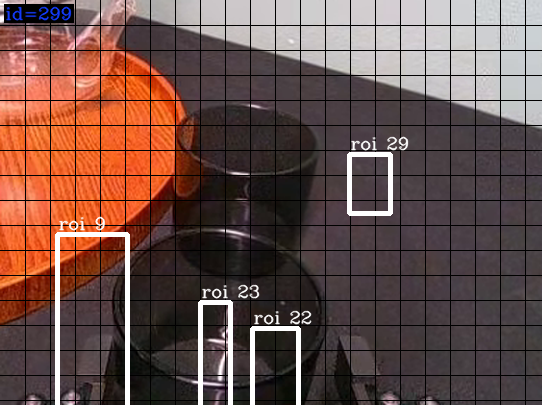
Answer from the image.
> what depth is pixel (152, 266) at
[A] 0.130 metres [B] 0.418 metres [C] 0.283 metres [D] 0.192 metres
[D]
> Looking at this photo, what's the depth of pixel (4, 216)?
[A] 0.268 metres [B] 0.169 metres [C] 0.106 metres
[A]
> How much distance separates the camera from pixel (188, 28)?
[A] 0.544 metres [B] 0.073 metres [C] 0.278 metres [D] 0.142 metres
[A]
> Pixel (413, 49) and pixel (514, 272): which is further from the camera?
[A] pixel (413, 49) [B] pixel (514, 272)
[A]
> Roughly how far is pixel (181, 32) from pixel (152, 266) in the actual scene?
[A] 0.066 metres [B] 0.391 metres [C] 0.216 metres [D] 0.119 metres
[B]
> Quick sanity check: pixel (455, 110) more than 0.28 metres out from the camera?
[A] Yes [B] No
[A]
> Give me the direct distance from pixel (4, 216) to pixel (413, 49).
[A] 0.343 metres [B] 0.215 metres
[A]
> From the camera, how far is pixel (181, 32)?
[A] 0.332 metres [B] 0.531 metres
[B]
